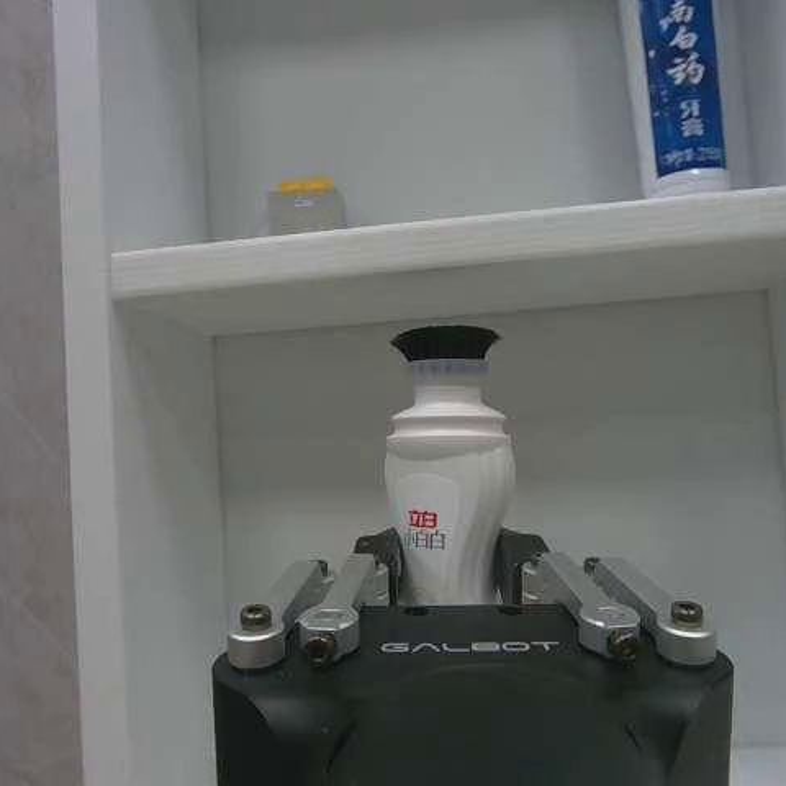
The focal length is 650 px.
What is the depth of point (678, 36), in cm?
26.4
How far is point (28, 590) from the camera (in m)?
0.331
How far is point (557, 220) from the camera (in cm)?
22.1
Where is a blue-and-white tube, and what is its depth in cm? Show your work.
Location: (668, 33)
Edges: (632, 99), (720, 92)
Apparent size = √((720 - 632)² + (99 - 92)²) = 88 px
Actual size ≈ 3.5 cm
Distance from the camera = focal length × actual size / apparent size = 650 × 3.5 / 88 = 25.9 cm
